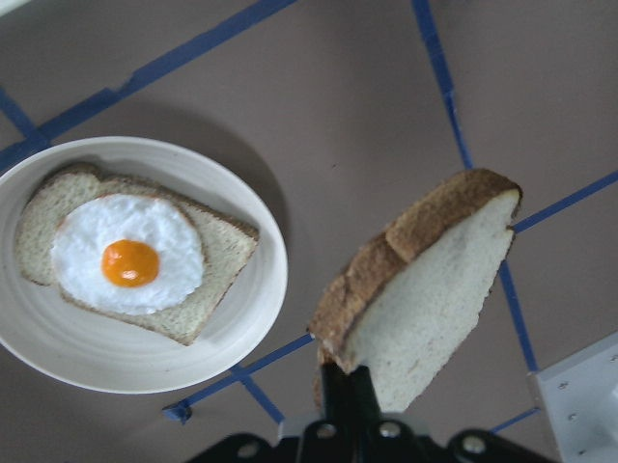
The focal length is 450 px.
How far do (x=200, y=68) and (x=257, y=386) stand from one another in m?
0.27

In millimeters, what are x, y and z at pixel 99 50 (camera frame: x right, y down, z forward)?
(-121, -100, 251)

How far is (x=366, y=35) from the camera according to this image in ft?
0.91

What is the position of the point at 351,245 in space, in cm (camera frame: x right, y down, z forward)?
(2.9, 1.3, 34.7)

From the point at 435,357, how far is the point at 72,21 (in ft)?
0.83

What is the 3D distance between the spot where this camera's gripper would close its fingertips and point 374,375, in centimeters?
1.3

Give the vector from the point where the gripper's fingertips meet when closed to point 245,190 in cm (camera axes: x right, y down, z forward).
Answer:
(-5.4, -8.4, 12.0)

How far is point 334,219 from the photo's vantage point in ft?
1.09

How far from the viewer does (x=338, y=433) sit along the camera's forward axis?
0.366 feet

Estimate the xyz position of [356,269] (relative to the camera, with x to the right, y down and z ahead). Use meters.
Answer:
(0.014, 0.013, 0.146)

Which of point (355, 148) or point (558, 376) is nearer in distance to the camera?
point (355, 148)

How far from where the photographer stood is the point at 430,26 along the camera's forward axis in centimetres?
28.2

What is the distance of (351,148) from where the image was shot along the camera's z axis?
30.9cm

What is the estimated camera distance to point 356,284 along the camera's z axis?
143 mm

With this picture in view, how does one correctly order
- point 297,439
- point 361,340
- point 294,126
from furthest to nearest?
point 294,126 > point 361,340 > point 297,439

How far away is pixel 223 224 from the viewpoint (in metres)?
0.29

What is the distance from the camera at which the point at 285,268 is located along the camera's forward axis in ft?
1.02

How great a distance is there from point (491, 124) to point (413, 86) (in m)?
0.07

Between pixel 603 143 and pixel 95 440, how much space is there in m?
0.49

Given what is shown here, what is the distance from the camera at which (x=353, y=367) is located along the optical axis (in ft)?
0.48

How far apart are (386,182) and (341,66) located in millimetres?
90

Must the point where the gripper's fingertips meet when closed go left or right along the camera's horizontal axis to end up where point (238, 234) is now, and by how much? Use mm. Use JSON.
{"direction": "left", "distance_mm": 62}

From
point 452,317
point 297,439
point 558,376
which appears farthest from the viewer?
point 558,376

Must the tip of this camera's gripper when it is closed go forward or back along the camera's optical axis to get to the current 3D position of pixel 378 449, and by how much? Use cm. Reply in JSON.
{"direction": "back", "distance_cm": 5.5}

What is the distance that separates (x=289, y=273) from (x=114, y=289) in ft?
0.41

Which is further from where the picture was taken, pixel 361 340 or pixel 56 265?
pixel 56 265

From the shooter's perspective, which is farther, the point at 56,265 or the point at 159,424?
the point at 159,424
